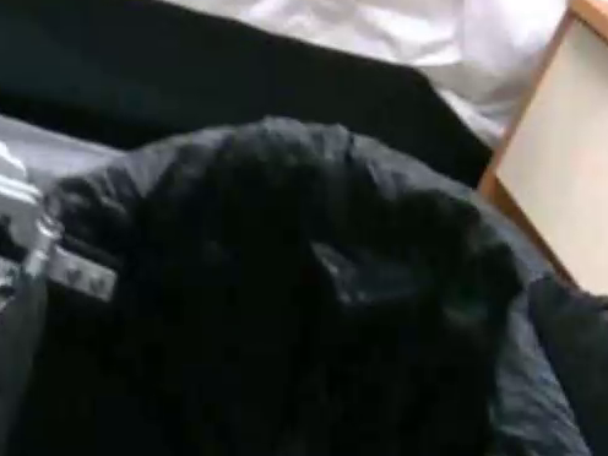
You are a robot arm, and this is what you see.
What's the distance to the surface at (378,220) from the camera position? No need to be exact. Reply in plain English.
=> Roughly 10 in.
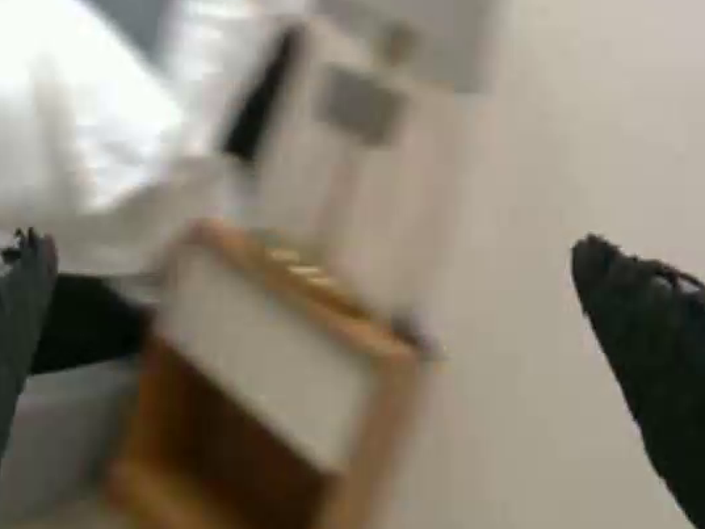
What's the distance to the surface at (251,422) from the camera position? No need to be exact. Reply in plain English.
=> Roughly 54 in.
